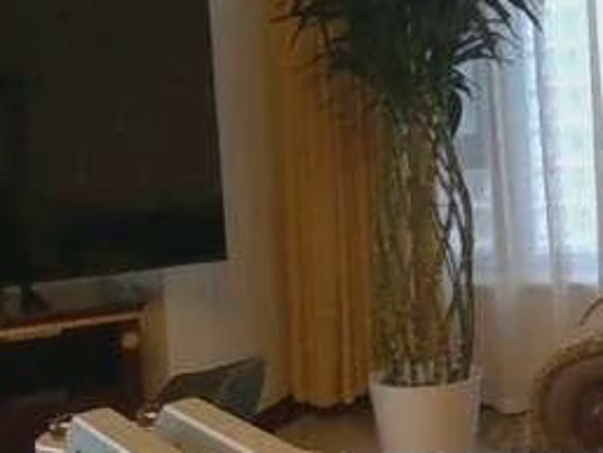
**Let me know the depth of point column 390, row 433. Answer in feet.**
8.4

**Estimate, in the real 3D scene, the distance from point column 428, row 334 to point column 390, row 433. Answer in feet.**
0.9

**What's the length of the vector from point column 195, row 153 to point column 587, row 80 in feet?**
4.5

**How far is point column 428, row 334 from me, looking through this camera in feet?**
8.4

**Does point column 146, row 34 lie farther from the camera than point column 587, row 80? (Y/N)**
N.

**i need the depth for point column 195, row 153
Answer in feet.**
8.6

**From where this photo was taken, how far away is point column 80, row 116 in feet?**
8.2

